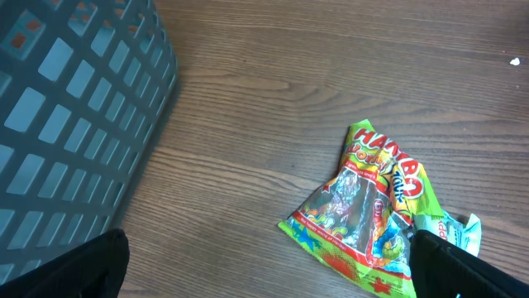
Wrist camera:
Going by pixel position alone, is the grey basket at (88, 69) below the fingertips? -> No
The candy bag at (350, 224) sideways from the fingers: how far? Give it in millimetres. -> Right: 84 mm
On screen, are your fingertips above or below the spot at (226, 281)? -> Above
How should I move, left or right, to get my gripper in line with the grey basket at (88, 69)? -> Left
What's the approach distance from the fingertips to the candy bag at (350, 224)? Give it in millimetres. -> Approx. 136 mm
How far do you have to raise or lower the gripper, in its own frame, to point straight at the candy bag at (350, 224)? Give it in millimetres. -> Down: 112 mm
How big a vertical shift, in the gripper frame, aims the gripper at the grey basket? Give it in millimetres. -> Up: 39 mm
